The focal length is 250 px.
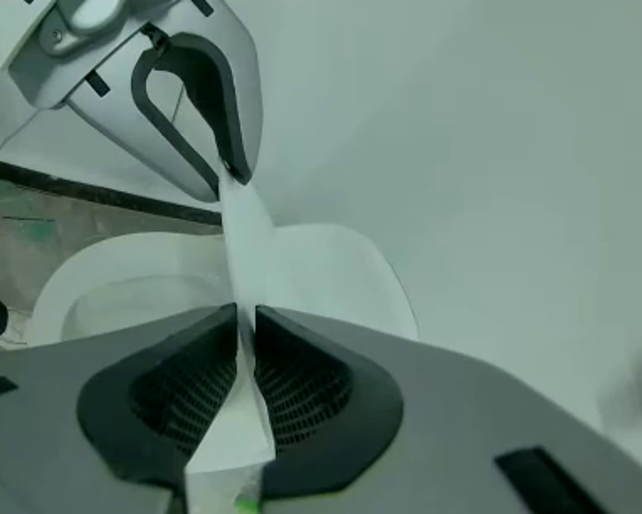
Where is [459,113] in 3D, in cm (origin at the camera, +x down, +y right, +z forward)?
(-38.6, 43.1, 66.2)

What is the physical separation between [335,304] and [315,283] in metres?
0.057

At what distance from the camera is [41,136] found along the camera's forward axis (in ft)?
1.131

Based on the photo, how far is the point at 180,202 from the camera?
810 millimetres

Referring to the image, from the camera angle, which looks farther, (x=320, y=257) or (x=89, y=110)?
(x=320, y=257)

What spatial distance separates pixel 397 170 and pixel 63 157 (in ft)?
3.334

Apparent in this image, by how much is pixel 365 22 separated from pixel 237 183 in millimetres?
663

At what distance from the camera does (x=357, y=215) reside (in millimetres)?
879

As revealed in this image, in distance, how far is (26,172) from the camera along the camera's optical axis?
15.45 inches

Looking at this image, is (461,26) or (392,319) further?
(461,26)

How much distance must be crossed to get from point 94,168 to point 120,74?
0.735 metres

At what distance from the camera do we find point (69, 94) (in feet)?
0.194

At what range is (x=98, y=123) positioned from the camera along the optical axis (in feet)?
0.243

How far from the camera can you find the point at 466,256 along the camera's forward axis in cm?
67.7

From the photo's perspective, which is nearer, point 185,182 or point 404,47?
point 185,182

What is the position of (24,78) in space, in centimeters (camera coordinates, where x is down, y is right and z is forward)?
(-6.9, -12.3, 4.2)

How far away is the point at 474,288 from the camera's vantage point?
26.10 inches

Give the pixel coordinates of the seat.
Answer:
(106, 276)
